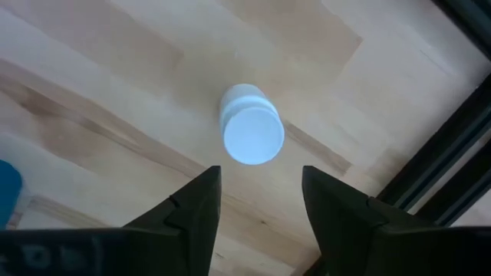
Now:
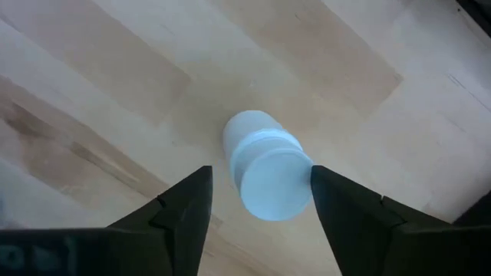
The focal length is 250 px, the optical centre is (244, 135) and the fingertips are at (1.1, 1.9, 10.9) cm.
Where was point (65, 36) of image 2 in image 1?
[66, 21]
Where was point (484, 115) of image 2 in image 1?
[431, 67]
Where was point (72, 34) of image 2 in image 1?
[72, 20]
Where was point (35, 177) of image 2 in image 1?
[53, 153]
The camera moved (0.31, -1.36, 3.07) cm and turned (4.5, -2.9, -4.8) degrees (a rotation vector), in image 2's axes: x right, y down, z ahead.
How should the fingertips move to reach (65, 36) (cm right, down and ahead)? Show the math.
Same point in image 1: (66, 21)
Lens distortion: small
Without the rotation = (66, 21) rotated by (-4.5, 2.9, 4.8) degrees = (98, 34)
Shift in x = 98 − 65 = 33 px
Pixels from centre = 98 − 244 = -146 px
Depth = (focal length × move right − pixels from centre × move ahead) / shift = (250 × 0.31 − (-146) × 3.07) / 33 = (77.5 − (-448.22)) / 33 = 525.72 / 33 = 15.9 cm
Right of the camera ≈ -11.6 cm
Down from the camera ≈ -6.4 cm
From the fingertips = (right, down, depth) − fingertips = (-11.6, -6.4, 15.9) − (1.1, 1.9, 10.9) = (-12.7, -8.3, 5.0) cm
Between the fingers? no
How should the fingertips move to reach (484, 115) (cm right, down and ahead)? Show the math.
Same point in image 1: (431, 67)
Lens distortion: small
Without the rotation = (431, 67) rotated by (-4.5, 2.9, 4.8) degrees = (453, 102)
Shift in x = 453 − 484 = -31 px
Pixels from centre = 453 − 244 = 209 px
Depth = (focal length × move right − pixels from centre × move ahead) / shift = (250 × 0.31 − 209 × 3.07) / (-31) = (77.5 − 641.63) / (-31) = -564.13 / (-31) = 18.2 cm
Right of the camera ≈ 17.8 cm
Down from the camera ≈ -1.5 cm
From the fingertips = (right, down, depth) − fingertips = (17.8, -1.5, 18.2) − (1.1, 1.9, 10.9) = (16.7, -3.4, 7.3) cm
Between the fingers? no
